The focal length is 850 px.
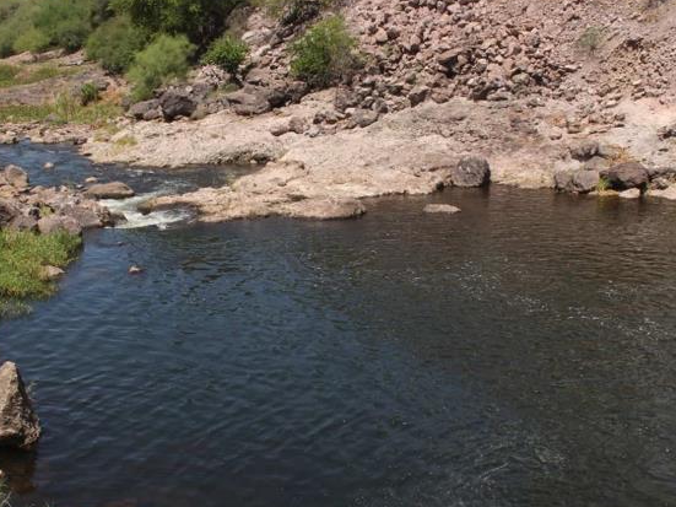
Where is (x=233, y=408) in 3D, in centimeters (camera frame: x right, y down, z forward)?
(-220, 326, 1785)

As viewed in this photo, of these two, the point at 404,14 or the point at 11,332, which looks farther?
the point at 404,14

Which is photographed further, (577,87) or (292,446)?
(577,87)

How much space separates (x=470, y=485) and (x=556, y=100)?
33617mm

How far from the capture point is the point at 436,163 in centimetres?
4081

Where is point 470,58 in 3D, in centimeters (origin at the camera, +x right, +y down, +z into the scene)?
(750, -1103, 4793)

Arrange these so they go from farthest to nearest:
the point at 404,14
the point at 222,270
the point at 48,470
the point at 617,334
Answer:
the point at 404,14
the point at 222,270
the point at 617,334
the point at 48,470

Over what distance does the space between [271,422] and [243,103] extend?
1419 inches

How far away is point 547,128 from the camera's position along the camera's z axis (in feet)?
141

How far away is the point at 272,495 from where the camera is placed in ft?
47.6

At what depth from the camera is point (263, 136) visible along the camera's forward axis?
1844 inches

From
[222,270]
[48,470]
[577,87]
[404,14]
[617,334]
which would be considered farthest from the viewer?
[404,14]

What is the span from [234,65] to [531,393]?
43158 millimetres

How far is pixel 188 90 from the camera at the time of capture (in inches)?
2116

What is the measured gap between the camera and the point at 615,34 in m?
46.4

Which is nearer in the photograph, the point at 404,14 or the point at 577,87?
the point at 577,87

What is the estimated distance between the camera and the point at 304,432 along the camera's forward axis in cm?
1671

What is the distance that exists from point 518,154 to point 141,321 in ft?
79.4

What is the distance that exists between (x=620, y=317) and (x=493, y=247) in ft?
25.5

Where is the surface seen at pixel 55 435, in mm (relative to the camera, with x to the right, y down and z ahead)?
(-5557, 3578, 16717)

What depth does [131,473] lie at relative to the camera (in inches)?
599

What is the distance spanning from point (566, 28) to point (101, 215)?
2902 centimetres

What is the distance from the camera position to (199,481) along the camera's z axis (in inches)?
586
